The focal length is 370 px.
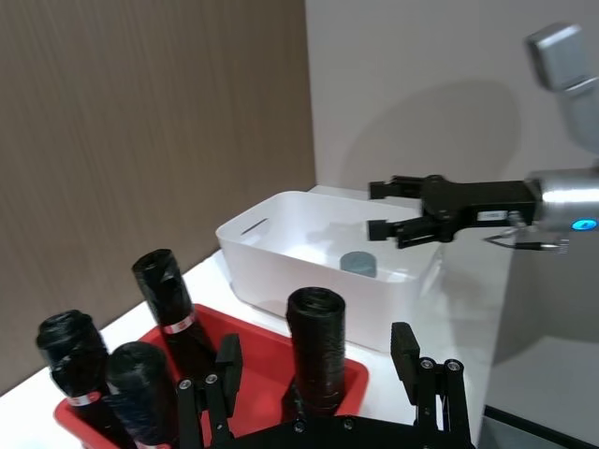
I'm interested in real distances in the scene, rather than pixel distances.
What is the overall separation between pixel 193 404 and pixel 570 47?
12.75 inches

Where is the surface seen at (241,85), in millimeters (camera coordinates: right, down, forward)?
(-113, -252, 691)

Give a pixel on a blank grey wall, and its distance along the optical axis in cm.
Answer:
[421,76], 74.8 cm

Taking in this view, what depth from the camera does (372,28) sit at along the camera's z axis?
763 millimetres

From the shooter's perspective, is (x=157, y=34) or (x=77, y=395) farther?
(x=157, y=34)

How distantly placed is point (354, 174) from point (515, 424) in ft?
2.679

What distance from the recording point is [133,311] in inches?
22.46

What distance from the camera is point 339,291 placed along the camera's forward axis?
439mm

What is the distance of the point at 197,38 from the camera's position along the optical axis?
1.926 feet

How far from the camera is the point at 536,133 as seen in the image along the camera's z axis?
2.242 feet

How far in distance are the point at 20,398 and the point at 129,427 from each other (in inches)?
11.92

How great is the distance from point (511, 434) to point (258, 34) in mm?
1192

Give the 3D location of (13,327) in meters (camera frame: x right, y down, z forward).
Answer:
(-0.338, 0.127, 0.428)

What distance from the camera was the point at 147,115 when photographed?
53.8cm

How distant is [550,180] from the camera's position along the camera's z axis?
322 millimetres

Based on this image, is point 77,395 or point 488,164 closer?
point 77,395

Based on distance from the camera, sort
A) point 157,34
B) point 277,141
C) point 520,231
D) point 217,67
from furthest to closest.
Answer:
point 277,141 → point 217,67 → point 157,34 → point 520,231

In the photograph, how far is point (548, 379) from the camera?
0.886 m
